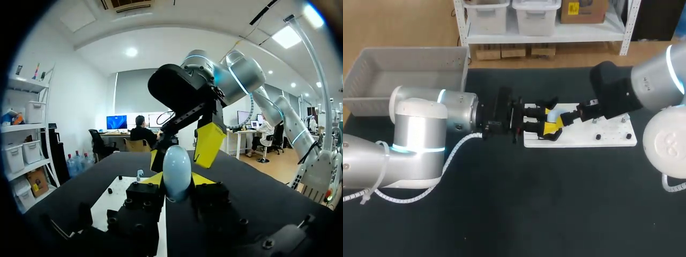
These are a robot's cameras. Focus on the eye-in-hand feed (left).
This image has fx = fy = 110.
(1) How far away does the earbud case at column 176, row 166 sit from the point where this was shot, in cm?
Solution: Roughly 9.1 centimeters
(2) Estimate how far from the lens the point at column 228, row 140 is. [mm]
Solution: Roughly 2639 millimeters
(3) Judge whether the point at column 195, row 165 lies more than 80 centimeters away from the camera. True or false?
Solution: False
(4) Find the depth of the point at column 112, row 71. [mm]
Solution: Roughly 2557 millimeters
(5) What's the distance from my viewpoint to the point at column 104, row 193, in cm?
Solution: Roughly 20.9 centimeters
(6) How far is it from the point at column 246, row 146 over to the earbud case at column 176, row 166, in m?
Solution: Roughly 3.409 meters
